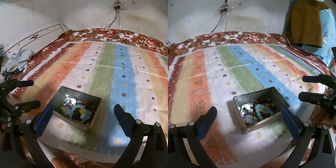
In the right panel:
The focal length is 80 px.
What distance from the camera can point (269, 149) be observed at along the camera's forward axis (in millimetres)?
167

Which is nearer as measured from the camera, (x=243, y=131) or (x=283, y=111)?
(x=283, y=111)

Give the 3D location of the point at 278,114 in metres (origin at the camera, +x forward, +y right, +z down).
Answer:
(0.186, 0.067, 0.078)

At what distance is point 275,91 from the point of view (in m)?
0.255

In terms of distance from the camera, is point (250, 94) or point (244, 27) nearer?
point (250, 94)

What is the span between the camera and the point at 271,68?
1.595 feet

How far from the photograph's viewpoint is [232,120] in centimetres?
21.7

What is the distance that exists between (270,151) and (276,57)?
0.654 m

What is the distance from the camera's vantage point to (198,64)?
40.9 centimetres

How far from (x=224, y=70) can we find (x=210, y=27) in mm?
905

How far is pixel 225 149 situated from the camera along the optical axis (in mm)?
147

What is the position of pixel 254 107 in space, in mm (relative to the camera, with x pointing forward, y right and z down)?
(252, 9, 77)

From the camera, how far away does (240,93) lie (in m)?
0.302

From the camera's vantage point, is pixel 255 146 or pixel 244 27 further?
pixel 244 27

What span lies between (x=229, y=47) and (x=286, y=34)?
1.234 metres

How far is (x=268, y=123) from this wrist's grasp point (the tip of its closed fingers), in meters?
0.126

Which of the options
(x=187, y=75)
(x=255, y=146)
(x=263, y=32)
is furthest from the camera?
(x=263, y=32)

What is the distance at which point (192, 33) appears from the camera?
26.94 inches

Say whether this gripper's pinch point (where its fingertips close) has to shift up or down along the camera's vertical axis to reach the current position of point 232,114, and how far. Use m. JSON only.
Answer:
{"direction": "down", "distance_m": 0.059}

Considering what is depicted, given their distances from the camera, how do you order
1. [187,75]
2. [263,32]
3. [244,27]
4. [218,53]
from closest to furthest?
[187,75] → [218,53] → [244,27] → [263,32]

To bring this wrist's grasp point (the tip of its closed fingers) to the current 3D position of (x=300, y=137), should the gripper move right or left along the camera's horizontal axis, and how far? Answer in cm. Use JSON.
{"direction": "right", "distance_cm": 5.2}

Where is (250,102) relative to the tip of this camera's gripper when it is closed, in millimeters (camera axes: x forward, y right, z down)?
(127, 0, 23)

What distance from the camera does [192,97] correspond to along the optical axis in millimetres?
239

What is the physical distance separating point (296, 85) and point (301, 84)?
0.057 metres

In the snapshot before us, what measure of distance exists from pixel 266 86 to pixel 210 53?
50.5 cm

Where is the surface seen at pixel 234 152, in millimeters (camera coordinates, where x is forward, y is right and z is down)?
(148, -45, 180)

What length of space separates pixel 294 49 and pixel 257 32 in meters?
0.638
